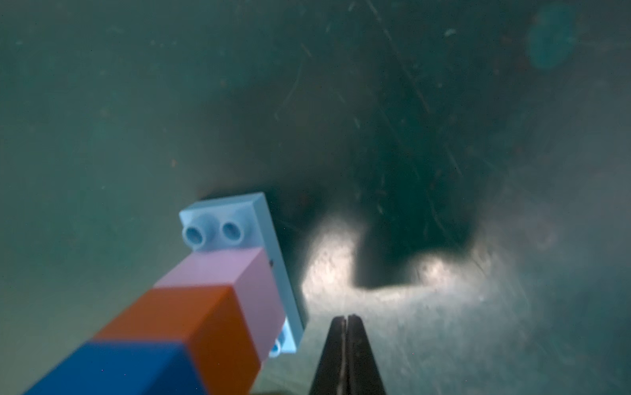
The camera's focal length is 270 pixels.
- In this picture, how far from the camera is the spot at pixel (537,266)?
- 8.3 centimetres
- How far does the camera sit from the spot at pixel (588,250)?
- 7.7 centimetres
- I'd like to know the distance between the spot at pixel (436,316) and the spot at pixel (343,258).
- 4.1 centimetres
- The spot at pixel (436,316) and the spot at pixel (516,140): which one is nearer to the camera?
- the spot at pixel (516,140)
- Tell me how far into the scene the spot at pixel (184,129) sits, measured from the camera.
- 10.2 centimetres
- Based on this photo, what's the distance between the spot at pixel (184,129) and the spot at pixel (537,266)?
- 13.1 centimetres
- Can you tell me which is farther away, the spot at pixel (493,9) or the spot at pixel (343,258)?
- the spot at pixel (343,258)
